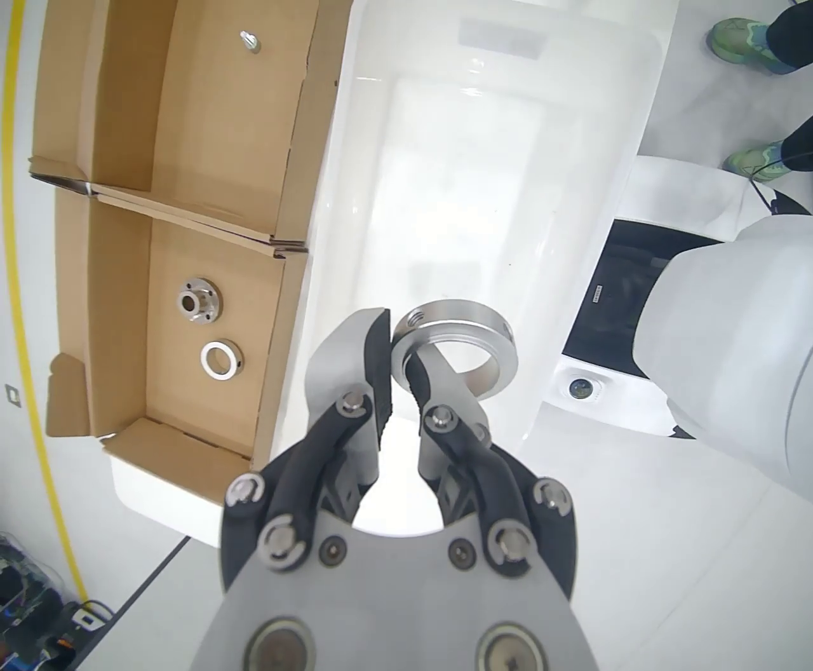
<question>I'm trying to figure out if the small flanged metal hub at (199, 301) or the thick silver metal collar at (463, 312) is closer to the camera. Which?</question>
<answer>The thick silver metal collar is nearer.</answer>
